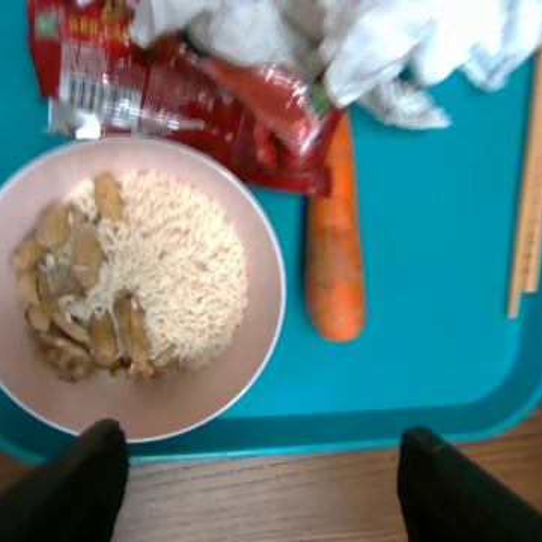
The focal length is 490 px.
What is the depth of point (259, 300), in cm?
21.0
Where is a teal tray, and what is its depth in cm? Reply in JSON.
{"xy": [449, 368], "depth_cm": 27.0}
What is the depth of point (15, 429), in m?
0.22
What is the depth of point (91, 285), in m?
0.21
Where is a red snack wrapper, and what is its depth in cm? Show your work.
Position in the image: (167, 92)
Edges: (31, 50), (332, 131)
Apparent span = sqrt((332 - 31)**2 + (131 - 50)**2) = 312 px
True span ~ 12.1 cm
Distance = focal length * true span / apparent span = 490 * 12.1 / 312 = 19.0 cm
